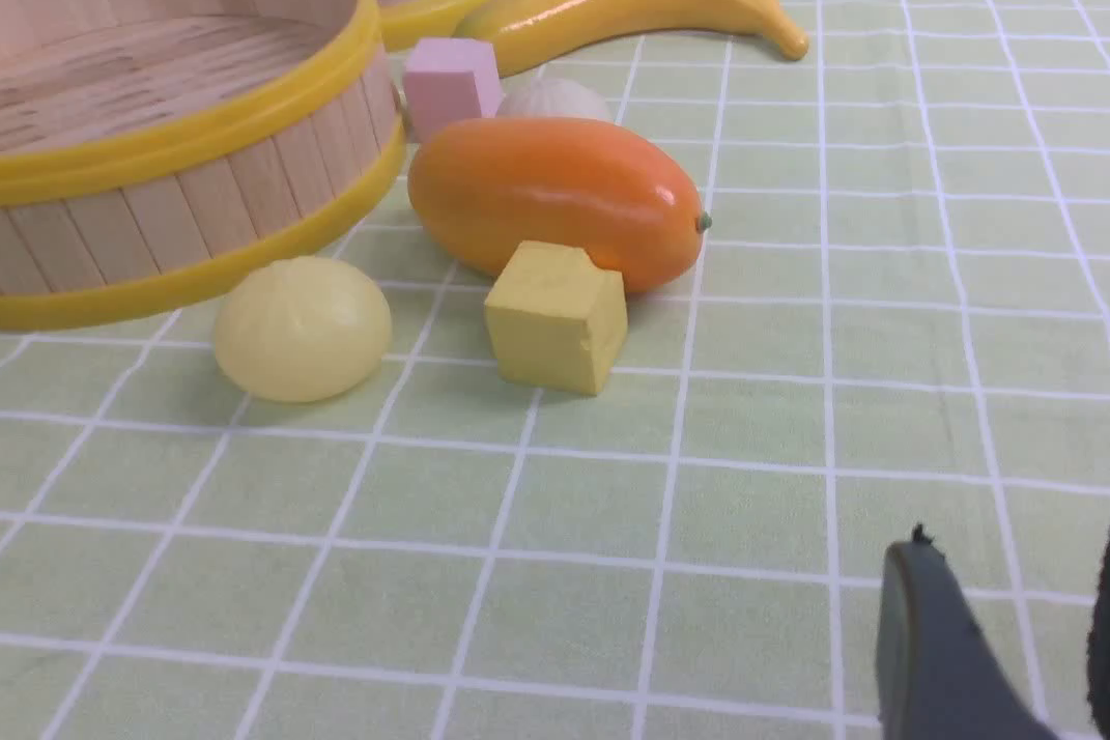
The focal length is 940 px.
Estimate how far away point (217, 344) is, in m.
0.311
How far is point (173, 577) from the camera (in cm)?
27.3
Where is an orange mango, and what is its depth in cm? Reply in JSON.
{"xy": [552, 195], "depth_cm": 31.6}
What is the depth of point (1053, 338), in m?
0.313
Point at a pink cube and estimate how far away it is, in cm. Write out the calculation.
Pixel: (452, 83)
Opposite edges: (403, 94), (497, 73)
Span in the image = √((497 - 403)² + (94 - 73)²) = 96 px
Physical span ≈ 4.3 cm
Distance = focal length × physical span / span in the image = 940 × 4.3 / 96 = 42.1 cm
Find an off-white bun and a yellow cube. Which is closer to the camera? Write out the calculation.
Off-white bun: at (555, 100), depth ≈ 37.6 cm
Yellow cube: at (555, 316), depth ≈ 29.2 cm
Depths: 29.2 < 37.6
Closer: yellow cube
